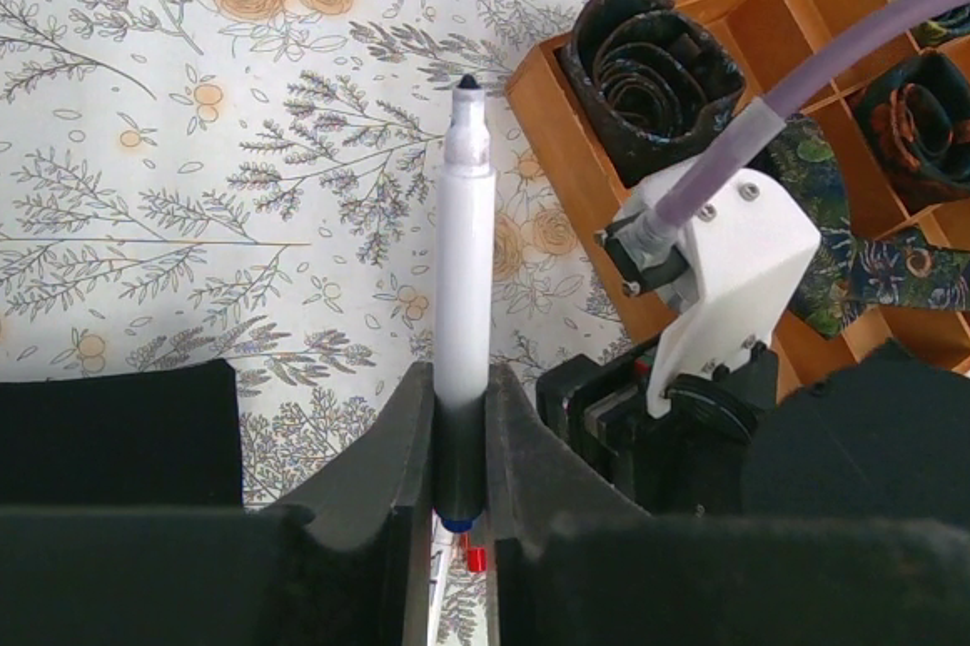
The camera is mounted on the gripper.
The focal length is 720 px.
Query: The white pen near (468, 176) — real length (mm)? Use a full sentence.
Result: Tip to tip, the white pen near (468, 176) measures about 74mm.
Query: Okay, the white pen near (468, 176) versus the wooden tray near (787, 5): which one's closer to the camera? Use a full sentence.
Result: Of the white pen near (468, 176) and the wooden tray near (787, 5), nearest the camera position is the white pen.
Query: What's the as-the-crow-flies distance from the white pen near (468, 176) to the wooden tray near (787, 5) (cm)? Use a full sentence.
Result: The straight-line distance between the white pen near (468, 176) and the wooden tray near (787, 5) is 39.8cm.
